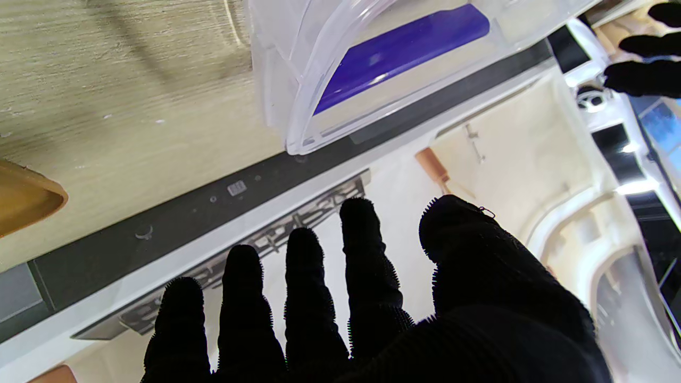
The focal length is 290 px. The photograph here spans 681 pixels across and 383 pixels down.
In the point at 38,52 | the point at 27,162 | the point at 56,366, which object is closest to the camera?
the point at 38,52

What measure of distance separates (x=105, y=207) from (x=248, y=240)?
0.189 meters

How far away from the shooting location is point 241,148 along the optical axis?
35.2 centimetres

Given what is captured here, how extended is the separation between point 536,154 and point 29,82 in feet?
3.164

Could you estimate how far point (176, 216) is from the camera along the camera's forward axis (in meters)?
0.418

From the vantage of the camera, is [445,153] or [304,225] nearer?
[304,225]

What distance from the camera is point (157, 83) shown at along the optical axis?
0.518ft

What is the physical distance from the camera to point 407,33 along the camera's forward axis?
202mm

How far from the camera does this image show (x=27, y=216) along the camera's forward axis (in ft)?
0.650

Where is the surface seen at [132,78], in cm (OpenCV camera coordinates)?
(-9.9, -5.7, 14.4)

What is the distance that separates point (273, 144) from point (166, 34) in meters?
0.285

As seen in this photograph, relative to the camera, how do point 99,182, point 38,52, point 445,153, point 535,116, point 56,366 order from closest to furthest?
1. point 38,52
2. point 99,182
3. point 56,366
4. point 445,153
5. point 535,116

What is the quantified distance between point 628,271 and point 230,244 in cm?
110.3

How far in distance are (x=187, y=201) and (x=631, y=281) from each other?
3.888 ft

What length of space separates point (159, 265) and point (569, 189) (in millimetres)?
1007

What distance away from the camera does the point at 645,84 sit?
11.19 inches

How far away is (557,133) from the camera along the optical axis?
0.827 metres

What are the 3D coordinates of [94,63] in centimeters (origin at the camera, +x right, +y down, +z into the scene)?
(-10.2, -5.6, 12.4)

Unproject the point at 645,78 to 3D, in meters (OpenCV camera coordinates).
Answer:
(0.314, -0.114, 0.284)

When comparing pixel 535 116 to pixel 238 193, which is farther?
pixel 535 116

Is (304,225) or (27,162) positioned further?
(304,225)

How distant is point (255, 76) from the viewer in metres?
0.205

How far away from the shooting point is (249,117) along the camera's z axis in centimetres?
27.1
